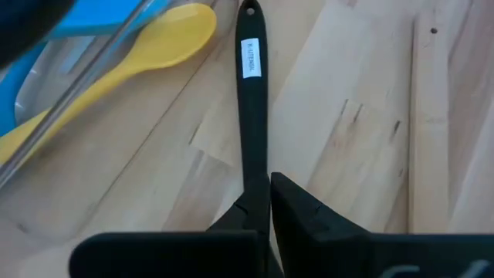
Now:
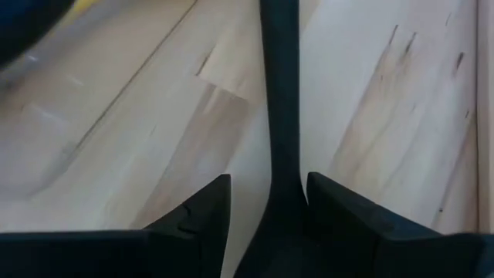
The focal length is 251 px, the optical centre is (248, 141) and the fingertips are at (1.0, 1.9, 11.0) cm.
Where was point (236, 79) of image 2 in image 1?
[220, 147]
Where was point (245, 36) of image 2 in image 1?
[226, 111]
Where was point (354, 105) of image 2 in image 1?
[312, 166]
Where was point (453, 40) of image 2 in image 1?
[392, 109]
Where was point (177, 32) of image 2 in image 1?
[172, 109]
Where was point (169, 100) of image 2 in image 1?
[168, 164]
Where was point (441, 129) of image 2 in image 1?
[380, 185]
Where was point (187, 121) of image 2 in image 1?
[183, 182]
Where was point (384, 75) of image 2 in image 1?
[337, 142]
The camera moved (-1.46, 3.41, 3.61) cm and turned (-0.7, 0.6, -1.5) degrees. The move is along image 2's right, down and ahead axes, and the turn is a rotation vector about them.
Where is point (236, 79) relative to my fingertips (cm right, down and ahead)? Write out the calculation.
In image 1: (220, 147)
Lens distortion: small
With the camera's turn undone = (220, 147) rotated by (0.7, -0.6, 1.5) degrees = (217, 143)
Disparity in y = 143 − 79 = 64 px
Pixels from centre = 143 − 141 = 2 px
Depth = (focal length × move down − pixels from centre × move ahead) / disparity = (251 × 3.41 − 2 × 3.61) / 64 = (855.91 − 7.22) / 64 = 848.69 / 64 = 13.3 cm
Right of the camera = (x − centre x) × depth / focal length = (236 − 248) × 13.3 / 251 = -0.6 cm
Down from the camera = (y − centre y) × depth / focal length = (79 − 141) × 13.3 / 251 = -3.3 cm
Offset = (right, down, depth) − fingertips = (-0.6, -3.3, 13.3) − (1.0, 1.9, 11.0) = (-1.6, -5.2, 2.3) cm
Between the fingers? no
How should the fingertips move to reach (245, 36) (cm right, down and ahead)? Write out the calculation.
In image 1: (226, 111)
Lens distortion: small
With the camera's turn undone = (226, 111) rotated by (0.7, -0.6, 1.5) degrees = (224, 107)
Disparity in y = 107 − 36 = 71 px
Pixels from centre = 107 − 141 = -34 px
Depth = (focal length × move down − pixels from centre × move ahead) / disparity = (251 × 3.41 − (-34) × 3.61) / 71 = (855.91 − (-122.74)) / 71 = 978.65 / 71 = 13.8 cm
Right of the camera = (x − centre x) × depth / focal length = (245 − 248) × 13.8 / 251 = -0.2 cm
Down from the camera = (y − centre y) × depth / focal length = (36 − 141) × 13.8 / 251 = -5.8 cm
Offset = (right, down, depth) − fingertips = (-0.2, -5.8, 13.8) − (1.0, 1.9, 11.0) = (-1.2, -7.7, 2.8) cm
Between the fingers? no
